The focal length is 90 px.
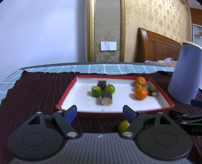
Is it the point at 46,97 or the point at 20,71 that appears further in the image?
the point at 20,71

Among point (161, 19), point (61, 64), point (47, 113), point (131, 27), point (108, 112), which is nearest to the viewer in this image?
point (108, 112)

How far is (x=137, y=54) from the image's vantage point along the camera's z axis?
1.104 metres

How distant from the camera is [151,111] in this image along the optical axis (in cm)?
20.8

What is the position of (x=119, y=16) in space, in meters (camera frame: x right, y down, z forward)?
(0.206, -0.693, 0.783)

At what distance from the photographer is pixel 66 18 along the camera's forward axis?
0.711 m

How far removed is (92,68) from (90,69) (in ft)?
0.080

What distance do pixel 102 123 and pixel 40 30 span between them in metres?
0.962

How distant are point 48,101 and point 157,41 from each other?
1.397m

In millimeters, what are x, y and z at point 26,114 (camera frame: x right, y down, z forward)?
(-224, 94, 215)

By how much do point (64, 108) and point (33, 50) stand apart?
33.77 inches

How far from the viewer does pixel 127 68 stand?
0.561 meters

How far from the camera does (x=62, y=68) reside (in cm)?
57.6

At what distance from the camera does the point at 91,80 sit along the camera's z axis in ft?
1.235

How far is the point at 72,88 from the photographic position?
1.052ft

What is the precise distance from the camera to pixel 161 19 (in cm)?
100.1

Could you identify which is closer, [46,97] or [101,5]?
[46,97]

